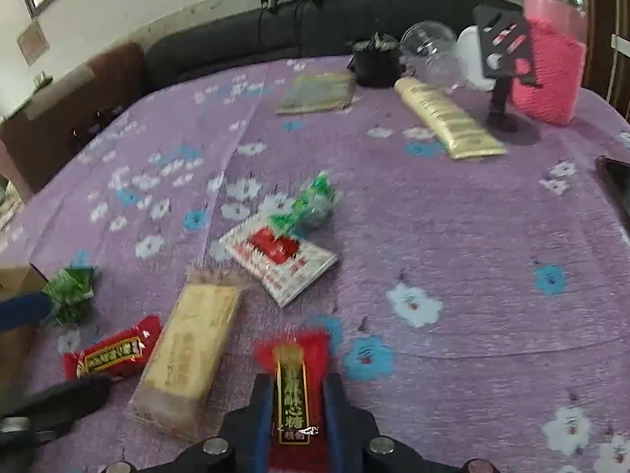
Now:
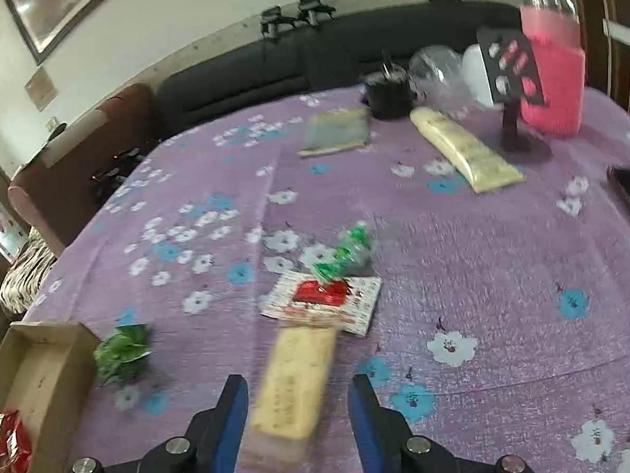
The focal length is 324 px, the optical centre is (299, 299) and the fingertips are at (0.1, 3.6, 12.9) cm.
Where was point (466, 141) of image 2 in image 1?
[450, 110]
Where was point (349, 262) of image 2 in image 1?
[308, 212]
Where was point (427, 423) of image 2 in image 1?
[383, 385]
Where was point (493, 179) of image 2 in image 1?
[474, 148]
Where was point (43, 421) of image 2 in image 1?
out of view
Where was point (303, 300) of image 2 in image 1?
[256, 247]
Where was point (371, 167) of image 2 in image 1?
[347, 127]
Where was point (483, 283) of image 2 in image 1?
[453, 245]
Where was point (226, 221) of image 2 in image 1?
[191, 169]
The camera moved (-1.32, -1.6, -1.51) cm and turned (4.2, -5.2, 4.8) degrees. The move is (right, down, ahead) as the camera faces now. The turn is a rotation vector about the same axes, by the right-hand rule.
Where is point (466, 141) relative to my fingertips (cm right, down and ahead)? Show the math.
Match in image 1: (450, 110)
Lens distortion: too large to triangulate
Estimated depth ≈ 24.1 cm
Right of the camera ≈ 15.3 cm
Down from the camera ≈ -14.5 cm
From the fingertips = (right, down, depth) - fingertips = (15.3, -14.5, 24.1) - (0.1, 3.6, 12.9) = (15.2, -18.1, 11.2) cm
Would closing now pinch that exact spot? no
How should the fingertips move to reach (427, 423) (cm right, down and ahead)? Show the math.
Match in image 1: (383, 385)
Lens distortion: too large to triangulate
Estimated depth ≈ 14.1 cm
Right of the camera ≈ 6.3 cm
Down from the camera ≈ 6.1 cm
From the fingertips = (right, down, depth) - fingertips = (6.3, 6.1, 14.1) - (0.1, 3.6, 12.9) = (6.2, 2.5, 1.2) cm
Would closing now pinch that exact spot? no
